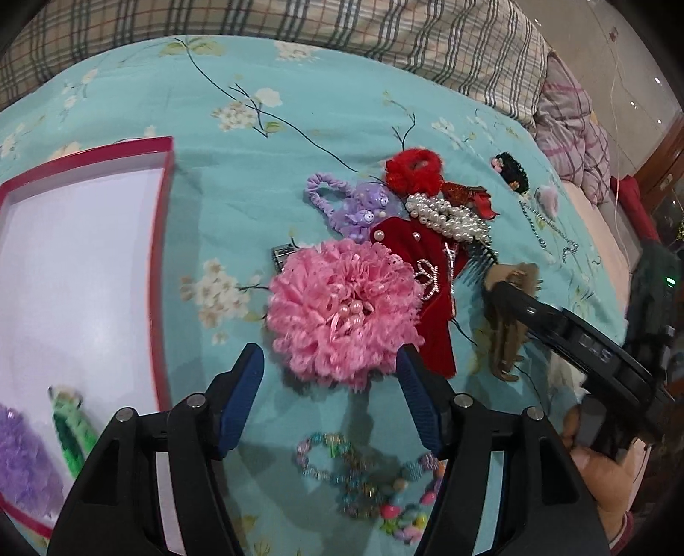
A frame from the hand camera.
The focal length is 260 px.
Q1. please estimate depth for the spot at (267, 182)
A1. 20.2 cm.

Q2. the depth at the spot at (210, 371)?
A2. 13.3 cm.

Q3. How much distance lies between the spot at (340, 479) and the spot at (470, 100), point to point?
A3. 59.0 cm.

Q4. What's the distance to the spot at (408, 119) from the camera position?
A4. 26.4 cm.

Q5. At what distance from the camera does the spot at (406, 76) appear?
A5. 31.6 cm.

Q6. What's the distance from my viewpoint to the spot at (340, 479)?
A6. 12.4 cm.

